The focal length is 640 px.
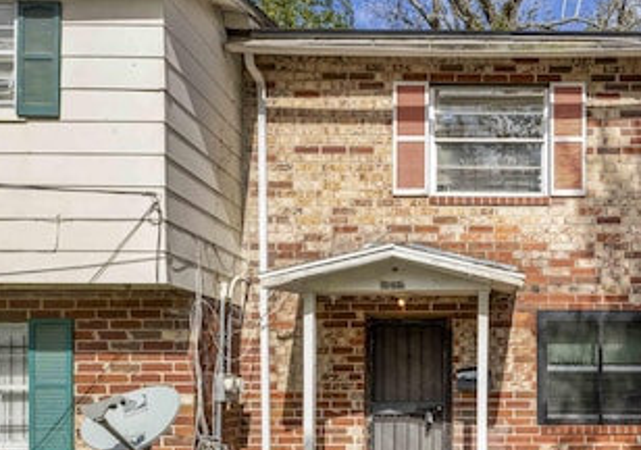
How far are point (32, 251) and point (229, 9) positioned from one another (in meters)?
3.13

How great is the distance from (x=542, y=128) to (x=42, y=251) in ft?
16.6

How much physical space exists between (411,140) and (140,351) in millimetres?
3470

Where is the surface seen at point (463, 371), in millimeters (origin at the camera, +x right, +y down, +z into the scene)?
(1557, 1597, 6652)

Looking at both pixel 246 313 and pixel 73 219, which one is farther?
pixel 246 313

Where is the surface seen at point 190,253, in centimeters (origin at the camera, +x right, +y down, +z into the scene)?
(-115, 28, 624)

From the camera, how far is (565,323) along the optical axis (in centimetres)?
649

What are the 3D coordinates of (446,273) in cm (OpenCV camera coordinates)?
(122, 47, 597)

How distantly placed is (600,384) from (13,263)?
578 centimetres

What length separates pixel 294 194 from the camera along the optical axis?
7261 millimetres

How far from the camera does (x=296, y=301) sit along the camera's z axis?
7091mm

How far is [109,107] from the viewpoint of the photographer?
6.10 metres

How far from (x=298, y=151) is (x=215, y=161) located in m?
0.93

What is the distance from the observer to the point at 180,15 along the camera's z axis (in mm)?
6378

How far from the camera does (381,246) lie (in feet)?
19.4

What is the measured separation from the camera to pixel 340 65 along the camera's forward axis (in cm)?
727

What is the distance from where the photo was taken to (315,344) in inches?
258

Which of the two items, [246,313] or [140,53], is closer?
[140,53]

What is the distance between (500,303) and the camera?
6.66m

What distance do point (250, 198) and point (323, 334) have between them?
1727mm
